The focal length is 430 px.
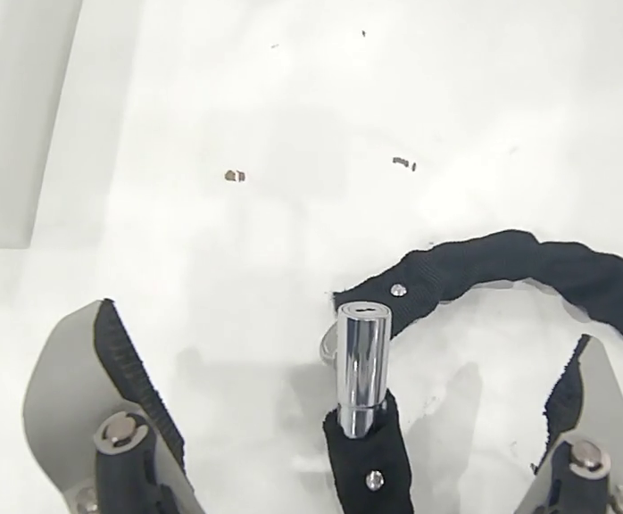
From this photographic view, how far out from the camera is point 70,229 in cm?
20.4

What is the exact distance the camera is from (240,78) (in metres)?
0.23

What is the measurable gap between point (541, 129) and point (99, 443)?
23.2 cm

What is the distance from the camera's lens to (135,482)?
0.247ft

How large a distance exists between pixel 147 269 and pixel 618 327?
213 millimetres

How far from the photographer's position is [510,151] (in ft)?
0.70

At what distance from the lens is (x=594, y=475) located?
2.83 inches

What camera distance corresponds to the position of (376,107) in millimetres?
222

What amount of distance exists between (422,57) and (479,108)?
1.61 inches

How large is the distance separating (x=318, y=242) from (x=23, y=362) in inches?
5.34

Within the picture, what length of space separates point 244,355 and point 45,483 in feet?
0.31

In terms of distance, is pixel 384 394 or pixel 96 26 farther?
pixel 96 26

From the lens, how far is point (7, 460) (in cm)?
17.1

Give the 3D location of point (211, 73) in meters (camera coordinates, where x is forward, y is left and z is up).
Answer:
(0.230, 0.049, 0.091)

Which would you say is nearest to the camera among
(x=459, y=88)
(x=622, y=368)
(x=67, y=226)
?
(x=622, y=368)

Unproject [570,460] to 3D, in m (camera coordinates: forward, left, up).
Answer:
(0.076, -0.052, -0.041)

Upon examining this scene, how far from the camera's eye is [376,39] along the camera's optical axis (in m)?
0.24

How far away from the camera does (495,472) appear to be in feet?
0.54

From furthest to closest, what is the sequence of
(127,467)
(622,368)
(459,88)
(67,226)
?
1. (459,88)
2. (67,226)
3. (622,368)
4. (127,467)

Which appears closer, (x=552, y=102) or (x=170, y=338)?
(x=170, y=338)

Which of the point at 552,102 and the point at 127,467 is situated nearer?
the point at 127,467

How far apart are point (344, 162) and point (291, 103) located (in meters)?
0.04

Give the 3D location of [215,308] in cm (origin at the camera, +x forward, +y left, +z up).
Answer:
(19.0, 4.2, -2.3)
